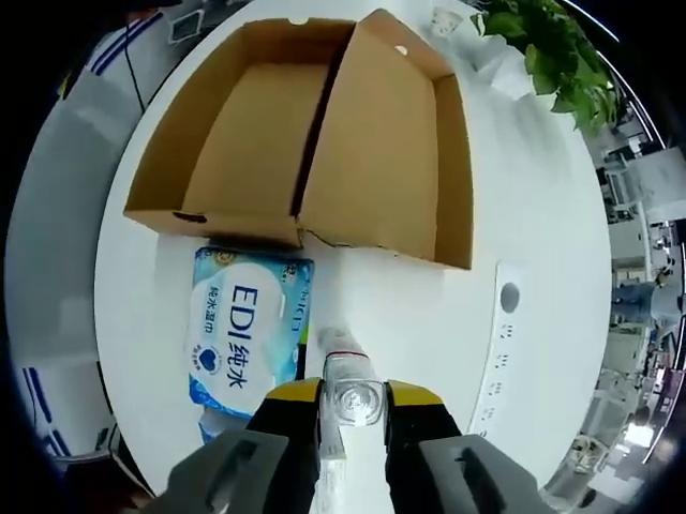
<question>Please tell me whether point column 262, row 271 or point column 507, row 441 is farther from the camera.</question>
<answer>point column 507, row 441</answer>
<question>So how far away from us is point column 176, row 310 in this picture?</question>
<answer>approximately 186mm</answer>
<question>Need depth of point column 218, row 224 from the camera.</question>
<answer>approximately 131mm</answer>
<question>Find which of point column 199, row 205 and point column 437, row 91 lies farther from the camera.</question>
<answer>point column 437, row 91</answer>
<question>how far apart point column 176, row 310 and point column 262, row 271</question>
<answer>approximately 139mm</answer>
